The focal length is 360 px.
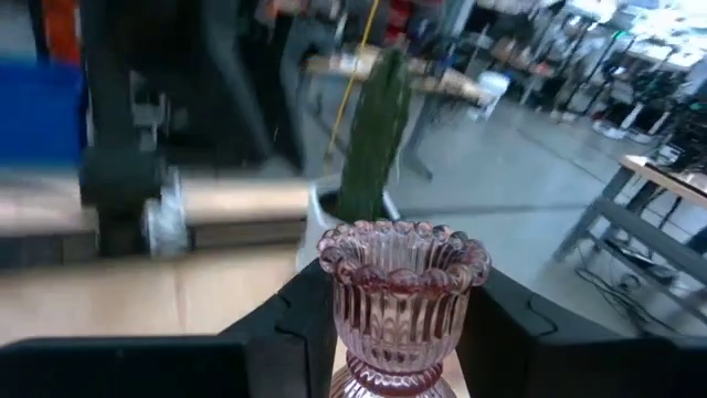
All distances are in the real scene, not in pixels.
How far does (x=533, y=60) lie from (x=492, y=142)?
2.095m

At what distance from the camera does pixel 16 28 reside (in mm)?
2064

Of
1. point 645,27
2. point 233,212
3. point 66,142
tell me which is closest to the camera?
point 233,212

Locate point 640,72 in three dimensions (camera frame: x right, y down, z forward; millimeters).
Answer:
(4033, -1835, 5003)

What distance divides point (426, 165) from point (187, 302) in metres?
2.966

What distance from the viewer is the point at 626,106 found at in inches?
205.23

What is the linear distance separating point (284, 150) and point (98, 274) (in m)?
0.431

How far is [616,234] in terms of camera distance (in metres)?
2.511

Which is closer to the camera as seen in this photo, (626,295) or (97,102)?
(97,102)

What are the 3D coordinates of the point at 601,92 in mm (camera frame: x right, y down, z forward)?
(3789, -1689, 5448)

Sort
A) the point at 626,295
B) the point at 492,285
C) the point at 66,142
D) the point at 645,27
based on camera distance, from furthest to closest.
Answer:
the point at 645,27 > the point at 626,295 > the point at 66,142 > the point at 492,285

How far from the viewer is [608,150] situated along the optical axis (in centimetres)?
503.2

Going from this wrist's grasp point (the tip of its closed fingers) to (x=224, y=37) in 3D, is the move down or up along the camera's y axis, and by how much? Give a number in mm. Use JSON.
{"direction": "up", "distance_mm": 88}

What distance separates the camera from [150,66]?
0.151 m

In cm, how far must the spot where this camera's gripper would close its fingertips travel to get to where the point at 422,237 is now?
1.8

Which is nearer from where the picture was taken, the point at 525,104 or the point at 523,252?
the point at 523,252

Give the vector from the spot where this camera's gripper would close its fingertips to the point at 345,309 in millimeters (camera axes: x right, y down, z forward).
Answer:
(-13, 5, -32)

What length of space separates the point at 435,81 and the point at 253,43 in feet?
8.781

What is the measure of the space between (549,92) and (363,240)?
6.678m

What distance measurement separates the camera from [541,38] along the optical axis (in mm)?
5385

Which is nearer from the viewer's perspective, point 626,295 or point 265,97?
point 265,97

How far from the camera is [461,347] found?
86mm

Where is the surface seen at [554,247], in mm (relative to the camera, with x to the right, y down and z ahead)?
(1508, 347, 2701)

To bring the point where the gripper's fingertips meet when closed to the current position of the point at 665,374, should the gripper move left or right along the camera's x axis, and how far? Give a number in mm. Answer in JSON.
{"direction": "right", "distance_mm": 21}

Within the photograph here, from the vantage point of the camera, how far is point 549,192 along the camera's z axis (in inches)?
141.73

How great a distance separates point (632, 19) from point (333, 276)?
21.693 ft

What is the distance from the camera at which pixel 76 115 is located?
1749mm
